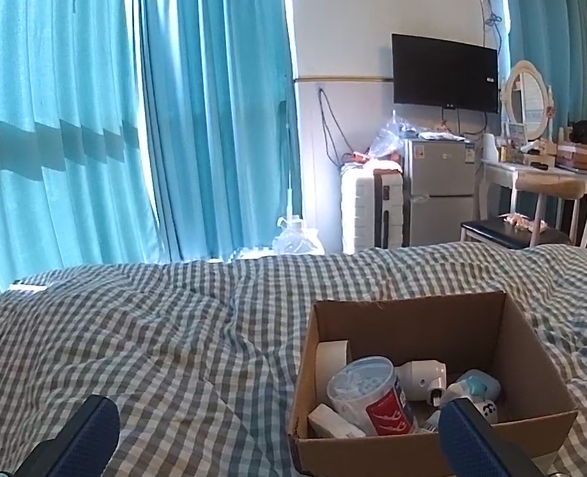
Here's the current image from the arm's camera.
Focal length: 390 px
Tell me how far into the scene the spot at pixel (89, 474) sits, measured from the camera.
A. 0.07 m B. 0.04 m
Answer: A
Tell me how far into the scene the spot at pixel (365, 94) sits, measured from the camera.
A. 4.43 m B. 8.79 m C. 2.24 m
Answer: C
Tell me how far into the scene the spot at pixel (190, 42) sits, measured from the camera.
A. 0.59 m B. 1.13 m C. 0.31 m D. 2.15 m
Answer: D
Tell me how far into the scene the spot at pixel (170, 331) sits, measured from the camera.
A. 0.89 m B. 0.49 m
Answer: B
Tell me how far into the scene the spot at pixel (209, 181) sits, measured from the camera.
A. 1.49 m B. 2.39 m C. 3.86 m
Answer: B
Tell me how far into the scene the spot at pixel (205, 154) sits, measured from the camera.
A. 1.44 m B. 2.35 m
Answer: B
